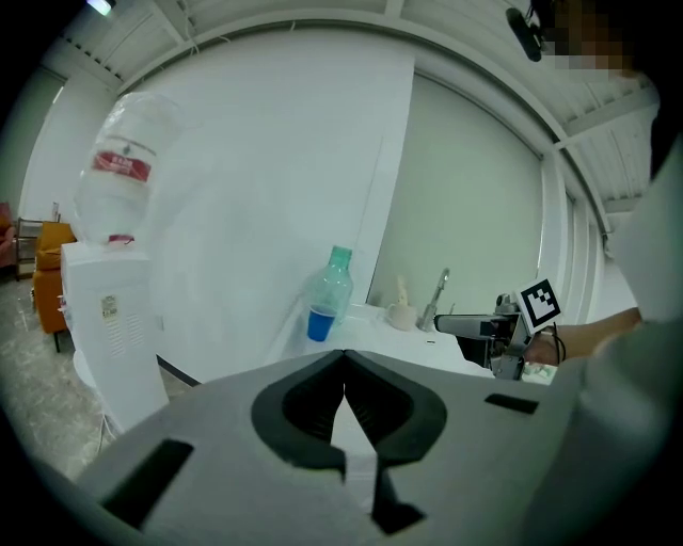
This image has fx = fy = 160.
Give a pixel on a blue cup, and its distance along the optical axis in centimetres. Not visible? Then just say 'absent'. -> <319, 323>, 38 centimetres
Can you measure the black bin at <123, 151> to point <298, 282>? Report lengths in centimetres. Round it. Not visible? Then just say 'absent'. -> absent
Give the pixel coordinates of a bottle. Not visible? Then just say 'absent'. -> <334, 282>
